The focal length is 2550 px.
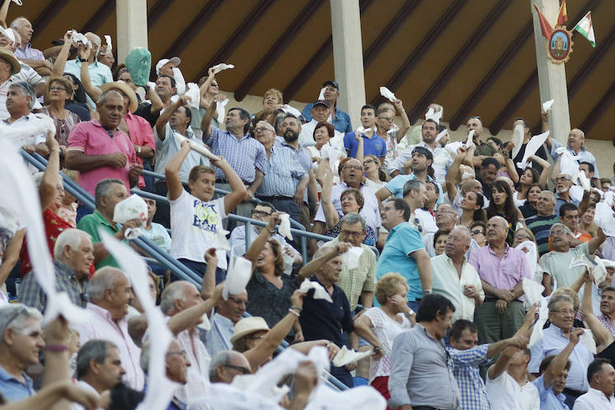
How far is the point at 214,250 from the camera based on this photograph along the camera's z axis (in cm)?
1243

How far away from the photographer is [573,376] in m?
17.2

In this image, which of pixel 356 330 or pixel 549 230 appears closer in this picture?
pixel 356 330

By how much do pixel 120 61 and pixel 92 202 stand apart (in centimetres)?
1178

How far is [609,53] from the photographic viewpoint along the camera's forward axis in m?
38.9

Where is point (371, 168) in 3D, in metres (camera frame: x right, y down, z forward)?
(0.53, -0.30, 21.11)

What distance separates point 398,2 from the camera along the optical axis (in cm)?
3610

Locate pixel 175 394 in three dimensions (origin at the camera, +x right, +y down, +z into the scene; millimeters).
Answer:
(-532, 764, 10286)

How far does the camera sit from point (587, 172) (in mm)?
25877

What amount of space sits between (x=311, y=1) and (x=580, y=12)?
4436 mm

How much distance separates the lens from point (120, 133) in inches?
619

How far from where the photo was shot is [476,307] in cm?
1757

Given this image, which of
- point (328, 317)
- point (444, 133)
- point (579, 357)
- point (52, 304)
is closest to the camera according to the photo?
point (52, 304)

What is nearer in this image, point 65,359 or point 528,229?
point 65,359

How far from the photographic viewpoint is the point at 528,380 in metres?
16.9

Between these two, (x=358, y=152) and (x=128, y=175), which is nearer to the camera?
(x=128, y=175)

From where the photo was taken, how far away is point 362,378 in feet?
51.3

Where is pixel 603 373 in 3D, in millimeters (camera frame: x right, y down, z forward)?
(1895, 1077, 16293)

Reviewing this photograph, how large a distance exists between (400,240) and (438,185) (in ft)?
13.3

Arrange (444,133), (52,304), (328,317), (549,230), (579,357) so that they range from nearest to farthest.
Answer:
(52,304)
(328,317)
(579,357)
(549,230)
(444,133)

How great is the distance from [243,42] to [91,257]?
23168 mm

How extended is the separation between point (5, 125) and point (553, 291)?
22.3 ft

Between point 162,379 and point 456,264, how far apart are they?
1040 centimetres
